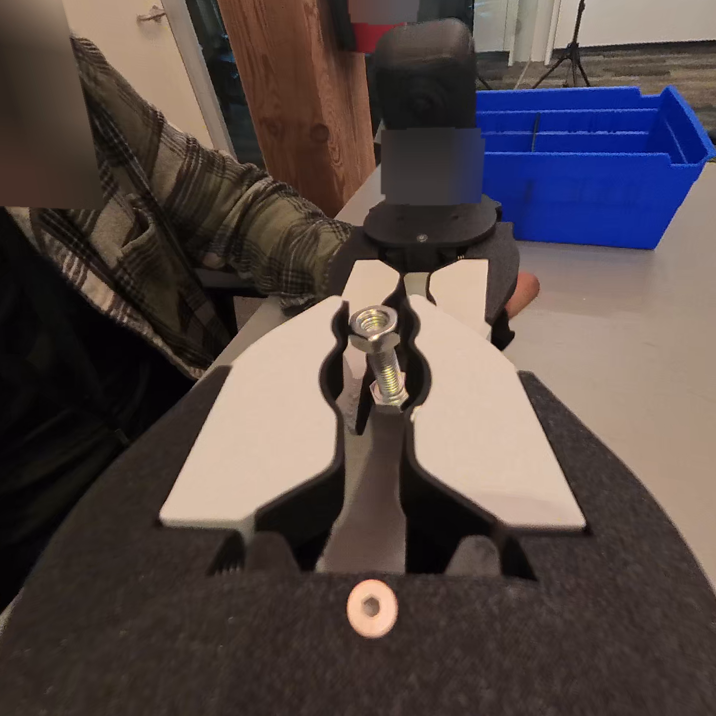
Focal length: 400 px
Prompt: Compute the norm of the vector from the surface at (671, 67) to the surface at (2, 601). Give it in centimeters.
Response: approximately 487.9cm

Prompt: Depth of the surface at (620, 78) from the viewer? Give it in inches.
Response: approximately 123.3in

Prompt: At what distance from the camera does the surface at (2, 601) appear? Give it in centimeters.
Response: approximately 34.1cm

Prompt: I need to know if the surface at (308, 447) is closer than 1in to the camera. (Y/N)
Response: N

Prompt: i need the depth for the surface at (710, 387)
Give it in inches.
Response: approximately 11.3in

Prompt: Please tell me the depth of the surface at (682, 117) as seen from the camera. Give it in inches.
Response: approximately 15.3in

